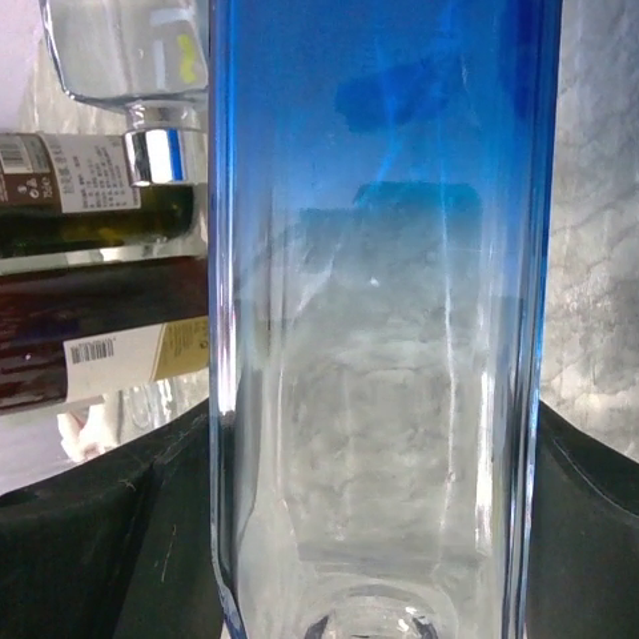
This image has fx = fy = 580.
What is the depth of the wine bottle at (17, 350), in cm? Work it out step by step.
Real size: about 7.0 cm
Opposite edges: (7, 276), (26, 409)
Size in the image = sqrt((26 - 7)^2 + (409 - 276)^2) = 134 px
Distance = focal length * real size / size in the image = 580 * 7.0 / 134 = 30.3 cm
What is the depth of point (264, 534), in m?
0.109
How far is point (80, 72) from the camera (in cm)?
21.9
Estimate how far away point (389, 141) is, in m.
0.098
